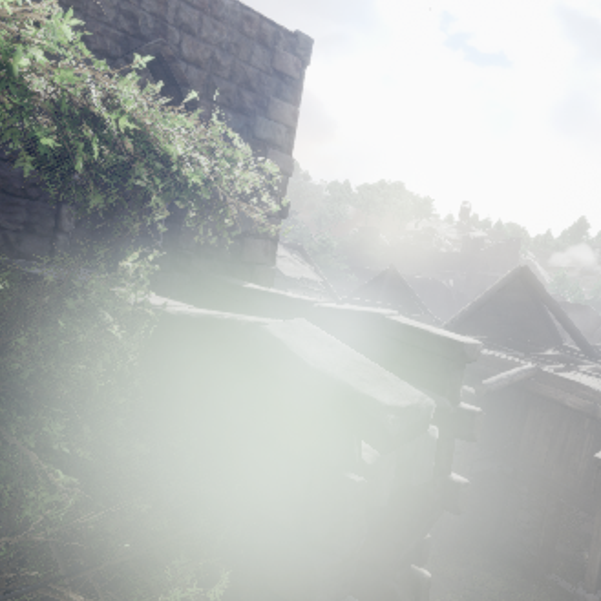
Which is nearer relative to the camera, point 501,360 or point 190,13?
point 190,13

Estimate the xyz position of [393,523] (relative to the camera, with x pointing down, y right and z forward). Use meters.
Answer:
(2.65, 1.14, 7.01)

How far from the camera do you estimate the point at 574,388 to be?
16286 millimetres

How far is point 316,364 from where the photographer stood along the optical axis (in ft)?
12.2

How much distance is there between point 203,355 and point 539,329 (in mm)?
23727

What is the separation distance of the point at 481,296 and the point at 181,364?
19581 millimetres

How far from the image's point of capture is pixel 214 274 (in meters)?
9.62

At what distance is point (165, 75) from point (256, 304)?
12.0 feet

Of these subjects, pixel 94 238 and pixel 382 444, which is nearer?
pixel 382 444

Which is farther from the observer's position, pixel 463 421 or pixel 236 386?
pixel 463 421

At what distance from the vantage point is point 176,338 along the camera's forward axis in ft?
15.3

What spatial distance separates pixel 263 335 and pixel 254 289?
4.88 meters

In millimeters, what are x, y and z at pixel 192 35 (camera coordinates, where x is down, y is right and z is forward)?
(-4028, -1590, 8950)

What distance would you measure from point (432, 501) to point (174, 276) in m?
5.20

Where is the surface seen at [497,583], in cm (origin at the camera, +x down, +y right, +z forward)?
(760, 536, 1553)

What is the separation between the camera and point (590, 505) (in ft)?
50.7

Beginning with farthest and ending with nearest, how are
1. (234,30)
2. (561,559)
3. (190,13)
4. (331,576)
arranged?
(561,559) > (234,30) > (190,13) > (331,576)

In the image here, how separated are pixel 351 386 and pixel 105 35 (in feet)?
22.1

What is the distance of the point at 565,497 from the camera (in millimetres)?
16071

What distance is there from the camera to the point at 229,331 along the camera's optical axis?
4252 mm

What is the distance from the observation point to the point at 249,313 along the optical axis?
8944mm

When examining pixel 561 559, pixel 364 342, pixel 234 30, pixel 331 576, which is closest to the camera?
pixel 331 576

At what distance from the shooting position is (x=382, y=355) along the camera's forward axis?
7230 mm
